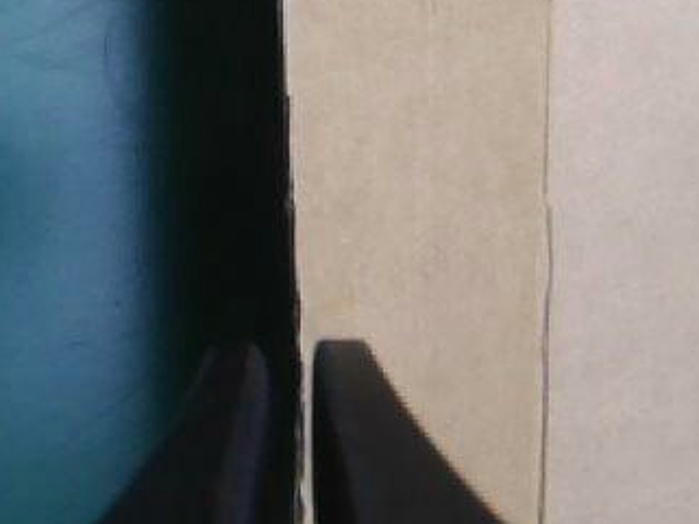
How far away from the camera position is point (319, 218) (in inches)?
9.09

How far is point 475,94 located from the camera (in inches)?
9.66

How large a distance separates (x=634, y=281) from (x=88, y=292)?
0.137 meters

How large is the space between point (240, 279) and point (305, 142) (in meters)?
0.032

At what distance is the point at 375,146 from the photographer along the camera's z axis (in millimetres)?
235

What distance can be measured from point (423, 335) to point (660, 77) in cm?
8.8

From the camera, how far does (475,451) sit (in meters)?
0.263

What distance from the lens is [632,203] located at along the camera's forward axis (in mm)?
270

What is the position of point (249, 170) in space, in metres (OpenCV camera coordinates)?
(-0.021, -0.019, 0.225)

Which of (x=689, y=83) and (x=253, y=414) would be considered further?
(x=689, y=83)

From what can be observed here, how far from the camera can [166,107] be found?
215mm

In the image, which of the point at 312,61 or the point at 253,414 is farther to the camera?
the point at 312,61

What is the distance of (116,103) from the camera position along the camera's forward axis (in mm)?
210

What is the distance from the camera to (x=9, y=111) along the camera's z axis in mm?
202

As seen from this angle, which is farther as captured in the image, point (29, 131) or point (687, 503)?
point (687, 503)

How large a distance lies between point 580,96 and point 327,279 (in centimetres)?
7.8

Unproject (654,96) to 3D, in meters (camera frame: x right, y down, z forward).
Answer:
(0.075, -0.041, 0.267)

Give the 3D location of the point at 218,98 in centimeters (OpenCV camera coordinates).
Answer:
(-2.7, -3.4, 21.9)

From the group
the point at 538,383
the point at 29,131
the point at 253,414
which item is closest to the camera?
the point at 253,414

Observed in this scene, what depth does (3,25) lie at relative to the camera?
0.198m

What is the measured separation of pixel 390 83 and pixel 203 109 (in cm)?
4.3

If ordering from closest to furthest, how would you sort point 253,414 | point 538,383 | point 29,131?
point 253,414 → point 29,131 → point 538,383

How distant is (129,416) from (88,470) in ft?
0.044
